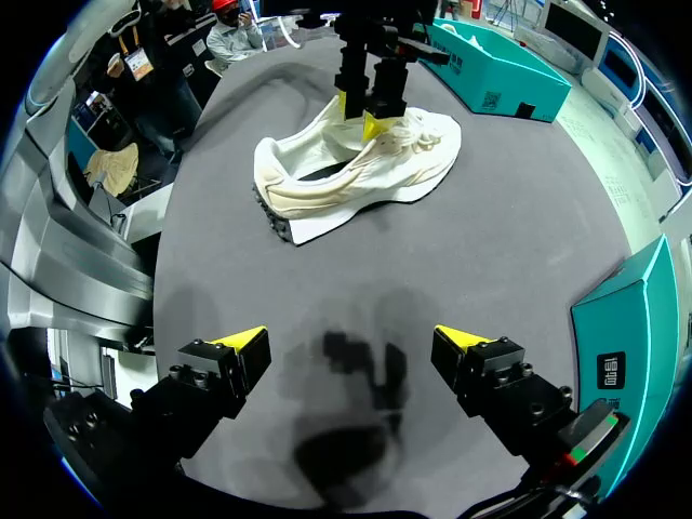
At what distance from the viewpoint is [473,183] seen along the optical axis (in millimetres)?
293

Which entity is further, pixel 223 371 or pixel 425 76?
pixel 425 76

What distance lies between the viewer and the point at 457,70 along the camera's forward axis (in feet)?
1.113

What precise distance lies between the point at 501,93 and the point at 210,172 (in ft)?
1.899

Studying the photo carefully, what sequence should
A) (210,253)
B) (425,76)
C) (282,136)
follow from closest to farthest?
1. (210,253)
2. (282,136)
3. (425,76)

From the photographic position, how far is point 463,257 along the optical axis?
0.832 feet

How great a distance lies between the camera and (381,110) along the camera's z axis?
156 millimetres

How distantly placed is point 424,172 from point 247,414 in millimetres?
362

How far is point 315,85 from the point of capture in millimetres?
425

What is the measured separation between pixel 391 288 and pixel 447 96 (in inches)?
16.88

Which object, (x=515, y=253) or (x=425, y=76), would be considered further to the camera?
(x=425, y=76)

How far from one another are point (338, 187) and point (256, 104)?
39.2 centimetres

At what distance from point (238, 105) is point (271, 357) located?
0.540m

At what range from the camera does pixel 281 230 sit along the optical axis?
27.3 cm

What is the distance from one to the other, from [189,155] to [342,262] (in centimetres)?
41.3

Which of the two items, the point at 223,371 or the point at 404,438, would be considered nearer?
the point at 223,371

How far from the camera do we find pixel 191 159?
0.366 meters

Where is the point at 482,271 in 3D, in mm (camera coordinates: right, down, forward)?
(160, 29, 244)

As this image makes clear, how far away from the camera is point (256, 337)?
9.3cm

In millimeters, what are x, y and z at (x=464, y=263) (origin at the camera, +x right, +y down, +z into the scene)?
(136, 18, 251)

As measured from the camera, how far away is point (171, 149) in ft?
2.847

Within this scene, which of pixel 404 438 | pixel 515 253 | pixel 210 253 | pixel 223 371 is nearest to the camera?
pixel 223 371

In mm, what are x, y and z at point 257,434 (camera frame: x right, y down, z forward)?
(-109, 218, 186)
